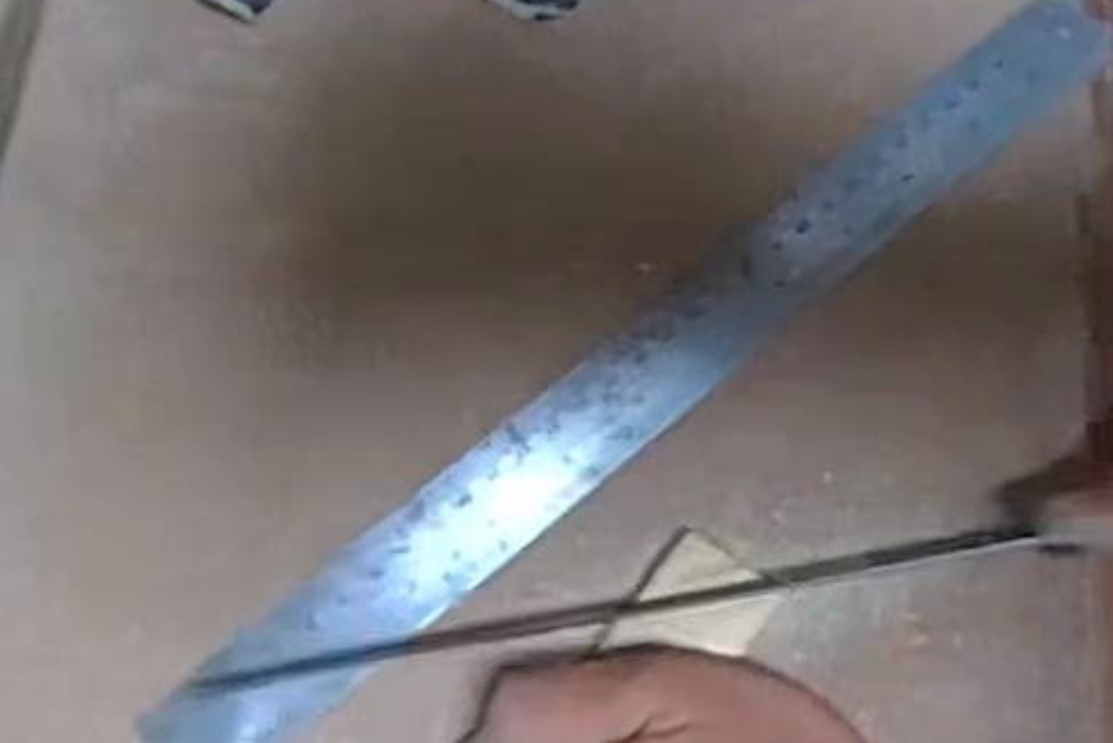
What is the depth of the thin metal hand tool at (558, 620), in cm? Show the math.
Edge pixels: (185, 686), (1031, 530)
Physical size across the line of sight ≈ 22.1 cm
Apparent size = √((1031 - 185)² + (686 - 530)²) = 860 px
Focal length ≈ 1380 px
Distance from the camera = focal length · physical size / apparent size = 1380 · 22.1 / 860 = 35.5 cm
